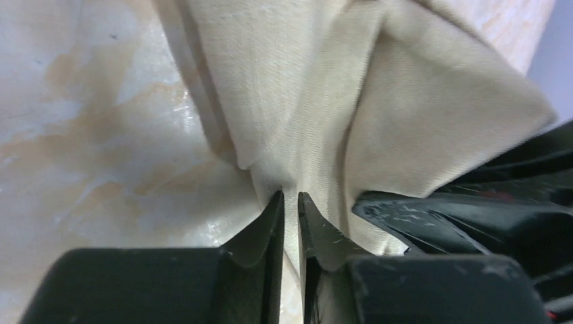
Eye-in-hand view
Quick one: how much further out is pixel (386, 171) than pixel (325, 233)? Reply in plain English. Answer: Pixel (386, 171) is farther by 4.8 centimetres.
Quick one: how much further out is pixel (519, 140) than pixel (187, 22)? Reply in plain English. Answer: Pixel (519, 140) is farther by 2.7 centimetres.
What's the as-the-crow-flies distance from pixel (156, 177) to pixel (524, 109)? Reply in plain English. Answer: ~14.6 centimetres
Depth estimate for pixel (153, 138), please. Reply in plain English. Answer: That's 9.8 centimetres.
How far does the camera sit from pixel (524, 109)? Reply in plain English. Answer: Depth: 11.8 centimetres.
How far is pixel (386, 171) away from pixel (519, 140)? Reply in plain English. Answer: I get 5.4 centimetres.
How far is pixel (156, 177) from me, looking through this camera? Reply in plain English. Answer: It's roughly 10.4 centimetres from the lens.
